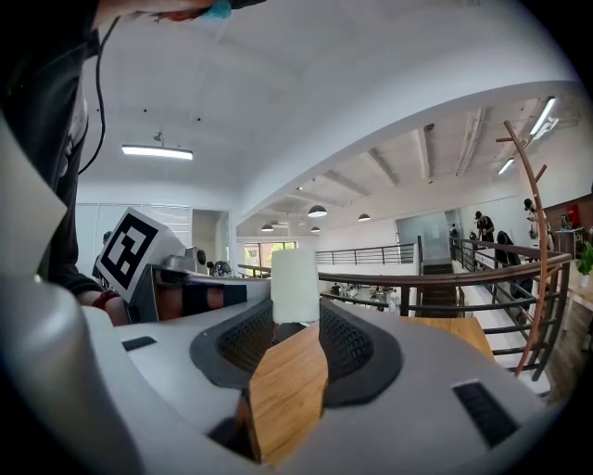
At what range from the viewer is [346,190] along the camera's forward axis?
531.9 centimetres

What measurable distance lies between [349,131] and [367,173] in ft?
12.878

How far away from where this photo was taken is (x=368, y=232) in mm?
6061

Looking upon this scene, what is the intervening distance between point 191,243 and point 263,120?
9.506 ft

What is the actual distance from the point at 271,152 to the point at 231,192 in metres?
1.695

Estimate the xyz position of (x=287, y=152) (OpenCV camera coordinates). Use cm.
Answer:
(-13.0, -110.8, 176.0)

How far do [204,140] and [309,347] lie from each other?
3584 millimetres

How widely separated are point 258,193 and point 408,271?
569.4 centimetres

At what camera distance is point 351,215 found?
259.50 inches

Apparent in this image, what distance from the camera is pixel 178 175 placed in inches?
99.11

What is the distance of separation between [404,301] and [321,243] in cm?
702.7

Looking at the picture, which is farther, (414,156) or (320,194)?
(320,194)

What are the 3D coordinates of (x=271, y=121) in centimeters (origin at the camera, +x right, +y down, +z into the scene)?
(-46.4, -204.9, 215.6)

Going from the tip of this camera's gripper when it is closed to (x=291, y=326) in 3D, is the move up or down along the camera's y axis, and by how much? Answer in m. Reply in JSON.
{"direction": "down", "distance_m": 0.845}

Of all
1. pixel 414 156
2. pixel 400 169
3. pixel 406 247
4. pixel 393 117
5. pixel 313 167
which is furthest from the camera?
pixel 406 247

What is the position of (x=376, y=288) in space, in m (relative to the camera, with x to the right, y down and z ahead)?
(4.173, 2.907, 6.524)

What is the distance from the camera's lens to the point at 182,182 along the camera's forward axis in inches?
101.18

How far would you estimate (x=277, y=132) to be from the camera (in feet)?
6.587

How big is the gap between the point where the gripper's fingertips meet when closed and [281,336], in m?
1.267

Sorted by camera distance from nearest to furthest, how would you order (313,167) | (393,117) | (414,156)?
(393,117)
(313,167)
(414,156)

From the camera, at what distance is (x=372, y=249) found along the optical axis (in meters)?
5.841

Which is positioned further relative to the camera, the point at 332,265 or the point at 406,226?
the point at 332,265

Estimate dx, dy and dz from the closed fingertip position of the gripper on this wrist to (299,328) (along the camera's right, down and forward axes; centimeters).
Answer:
(3.0, 84.0, 106.2)

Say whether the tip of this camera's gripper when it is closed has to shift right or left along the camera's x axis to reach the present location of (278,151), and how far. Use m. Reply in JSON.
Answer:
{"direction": "left", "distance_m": 0.279}

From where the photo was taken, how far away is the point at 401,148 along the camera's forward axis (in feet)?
9.779

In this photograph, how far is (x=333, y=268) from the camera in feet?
22.870

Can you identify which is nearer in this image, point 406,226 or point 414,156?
point 414,156
